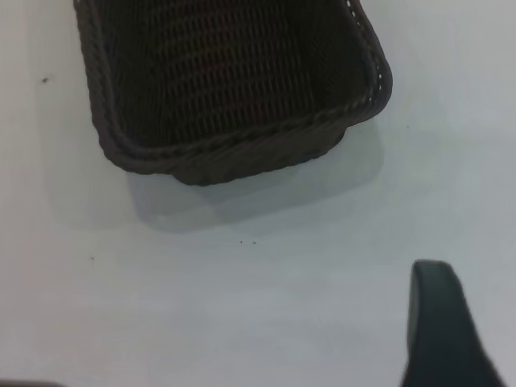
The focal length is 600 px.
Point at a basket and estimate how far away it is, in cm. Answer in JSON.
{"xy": [235, 62], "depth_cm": 52.0}
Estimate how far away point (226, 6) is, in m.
0.552
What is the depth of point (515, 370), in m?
0.405
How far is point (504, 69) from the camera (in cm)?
53.7
